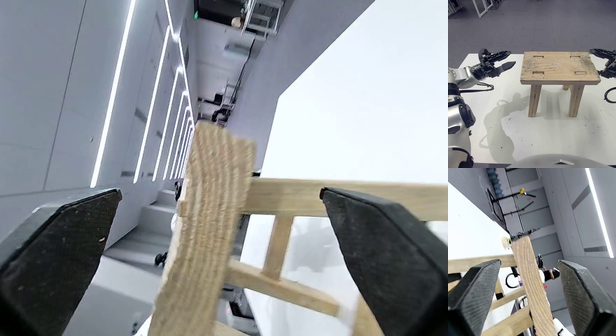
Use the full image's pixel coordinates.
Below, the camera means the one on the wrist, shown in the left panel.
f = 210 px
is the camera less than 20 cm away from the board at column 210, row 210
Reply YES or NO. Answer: YES
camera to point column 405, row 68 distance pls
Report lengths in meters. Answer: Its depth is about 0.282 m.
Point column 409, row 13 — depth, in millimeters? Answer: About 288 mm.
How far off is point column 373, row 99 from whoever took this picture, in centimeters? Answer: Approximately 33.0 cm.
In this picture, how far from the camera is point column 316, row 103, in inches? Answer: Approximately 20.1 in.
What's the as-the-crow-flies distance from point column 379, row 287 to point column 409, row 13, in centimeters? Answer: It comes to 40.9 cm.
